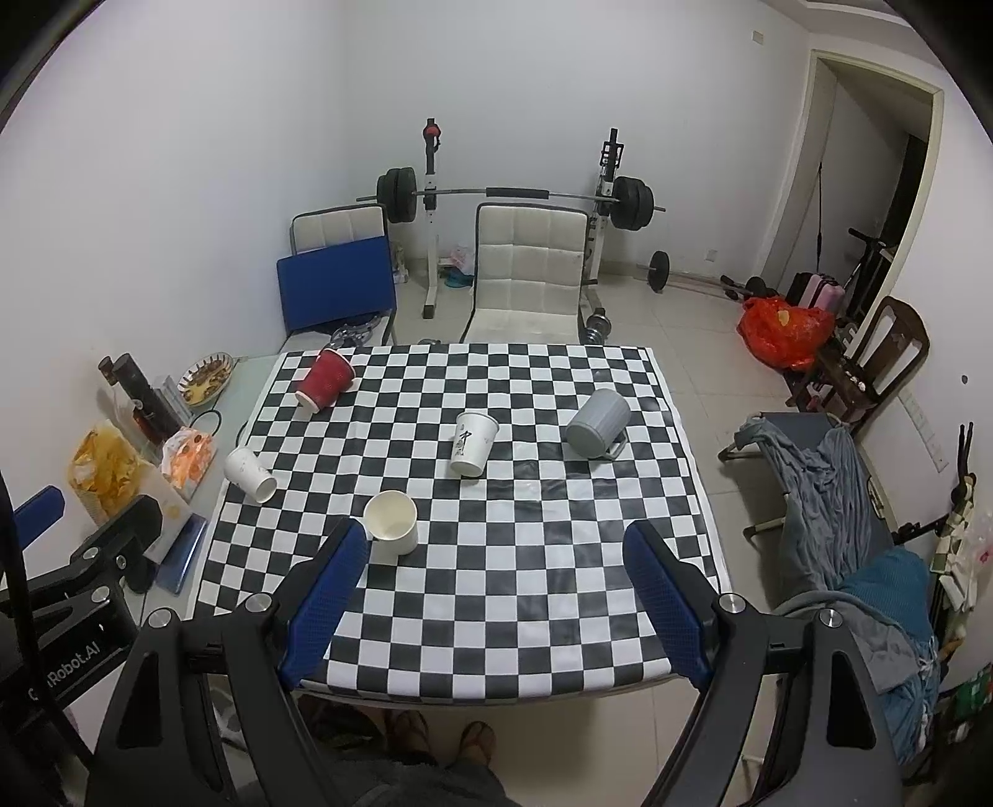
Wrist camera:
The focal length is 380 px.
Between the printed white cup at (x=391, y=511) and the red cup at (x=332, y=374), the one more in the foreground is the printed white cup.
The longest side of the white paper cup at (x=477, y=429) is approximately 10.7 centimeters.
The depth of the white paper cup at (x=477, y=429) is 62.4 centimeters.
The Euclidean distance from the printed white cup at (x=391, y=511) to the red cup at (x=332, y=374) measures 34.6 centimeters.
Edge to edge, the white paper cup at (x=477, y=429) spans 6.1 centimeters.
